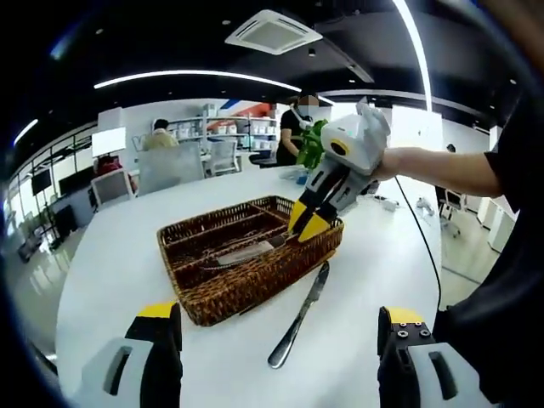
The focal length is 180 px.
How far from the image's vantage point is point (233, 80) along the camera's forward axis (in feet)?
10.91

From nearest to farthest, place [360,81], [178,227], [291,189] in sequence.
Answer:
[178,227] < [291,189] < [360,81]

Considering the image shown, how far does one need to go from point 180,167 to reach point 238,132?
2850mm

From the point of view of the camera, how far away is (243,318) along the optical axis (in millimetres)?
218

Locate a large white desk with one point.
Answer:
[127,255]

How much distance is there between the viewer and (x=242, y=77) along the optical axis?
3.23 m

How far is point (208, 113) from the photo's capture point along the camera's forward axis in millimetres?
3810

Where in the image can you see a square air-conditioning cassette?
(274, 31)

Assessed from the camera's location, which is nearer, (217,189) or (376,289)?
(376,289)

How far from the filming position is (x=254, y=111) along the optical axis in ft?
15.16

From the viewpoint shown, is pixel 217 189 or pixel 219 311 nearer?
pixel 219 311

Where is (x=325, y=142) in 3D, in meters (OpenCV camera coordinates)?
(0.056, -0.097, 0.208)

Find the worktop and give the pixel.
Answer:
[110,280]

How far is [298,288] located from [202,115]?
497.1 cm

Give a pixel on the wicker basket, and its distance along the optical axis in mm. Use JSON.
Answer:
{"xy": [255, 285], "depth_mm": 234}

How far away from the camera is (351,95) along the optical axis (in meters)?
3.69

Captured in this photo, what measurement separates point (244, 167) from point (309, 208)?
2.64 metres

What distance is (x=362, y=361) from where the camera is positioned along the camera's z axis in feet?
0.49

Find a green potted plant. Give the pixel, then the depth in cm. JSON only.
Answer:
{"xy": [313, 144], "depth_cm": 72.6}

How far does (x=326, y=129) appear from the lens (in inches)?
7.47

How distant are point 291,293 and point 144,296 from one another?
255 millimetres

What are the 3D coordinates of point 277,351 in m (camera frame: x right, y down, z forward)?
(-0.005, 0.158, 0.173)
